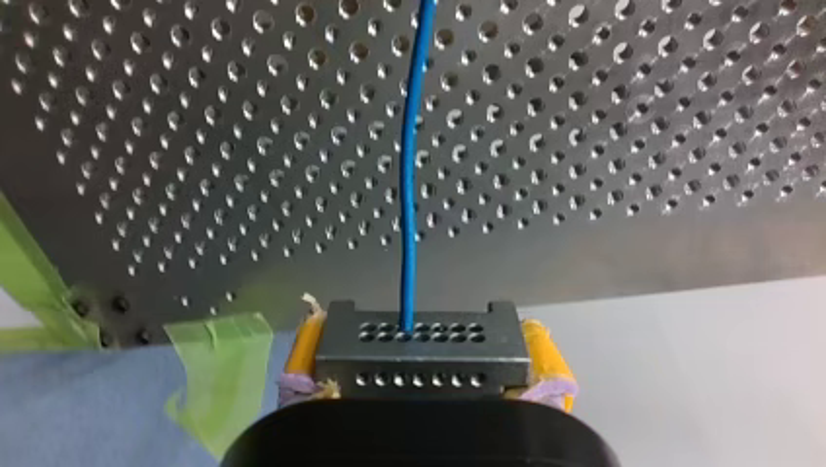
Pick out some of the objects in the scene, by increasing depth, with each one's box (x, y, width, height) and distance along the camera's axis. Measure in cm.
perforated metal sheet: [0, 0, 826, 344], 31.5 cm
green tape: [0, 193, 97, 159], 37.0 cm
green tape: [166, 313, 107, 146], 41.3 cm
blue cloth: [0, 333, 292, 134], 49.8 cm

